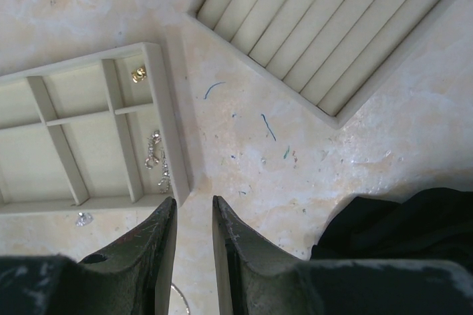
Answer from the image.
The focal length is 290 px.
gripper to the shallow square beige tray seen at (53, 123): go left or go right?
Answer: left
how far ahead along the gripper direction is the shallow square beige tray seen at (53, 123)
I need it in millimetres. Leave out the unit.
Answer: 115
